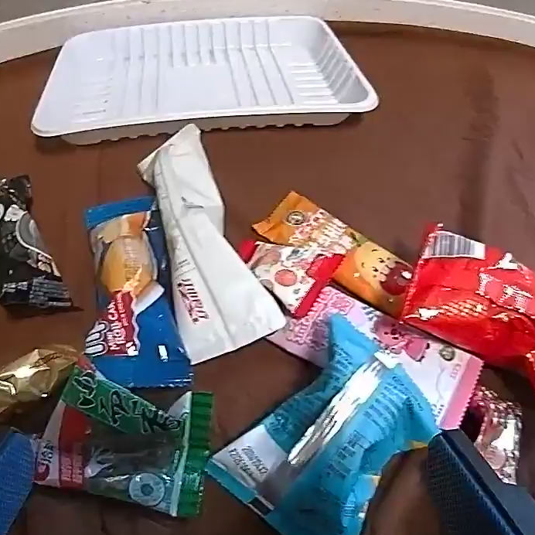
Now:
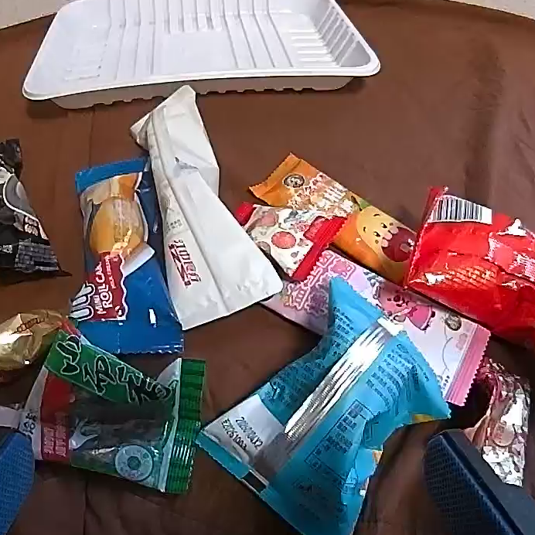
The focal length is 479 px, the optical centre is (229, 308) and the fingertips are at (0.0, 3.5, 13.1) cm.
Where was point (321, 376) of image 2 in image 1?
[321, 408]
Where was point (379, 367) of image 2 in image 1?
[376, 399]
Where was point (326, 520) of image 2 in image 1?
out of view
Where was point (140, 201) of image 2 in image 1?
[148, 239]
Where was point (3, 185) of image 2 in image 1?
[16, 223]
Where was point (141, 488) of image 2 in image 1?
[154, 513]
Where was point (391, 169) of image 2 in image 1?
[388, 203]
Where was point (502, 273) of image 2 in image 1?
[493, 306]
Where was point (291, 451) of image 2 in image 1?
[294, 477]
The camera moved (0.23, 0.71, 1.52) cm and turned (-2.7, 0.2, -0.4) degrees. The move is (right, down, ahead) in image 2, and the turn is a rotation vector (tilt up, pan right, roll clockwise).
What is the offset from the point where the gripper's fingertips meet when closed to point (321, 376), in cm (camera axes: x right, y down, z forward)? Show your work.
Same point in image 1: (321, 408)
Lens distortion: small
With the camera's turn undone = (321, 408) rotated by (2.7, -0.2, 0.4) degrees = (318, 385)
Parallax in y = 385 - 376 = 9 px, too small to triangulate
Estimated depth: about 20.7 cm
Right of the camera = (x - centre x) * depth / focal length = (321 - 229) * 20.7 / 479 = 4.0 cm
Down from the camera = (y - centre y) * depth / focal length = (376 - 308) * 20.7 / 479 = 2.9 cm
Offset = (right, down, depth) - fingertips = (4.0, 2.9, 20.7) - (0.0, 3.5, 13.1) = (4.0, -0.6, 7.6) cm
Is that point where the fingertips would close? no
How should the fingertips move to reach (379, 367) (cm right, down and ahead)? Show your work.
Same point in image 1: (376, 399)
Lens distortion: too large to triangulate
Estimated depth: about 19.8 cm
Right of the camera: about 6.4 cm
Down from the camera: about 2.6 cm
Offset = (right, down, depth) - fingertips = (6.4, 2.6, 19.8) - (0.0, 3.5, 13.1) = (6.4, -0.9, 6.7) cm
Is that point where the fingertips would close? no
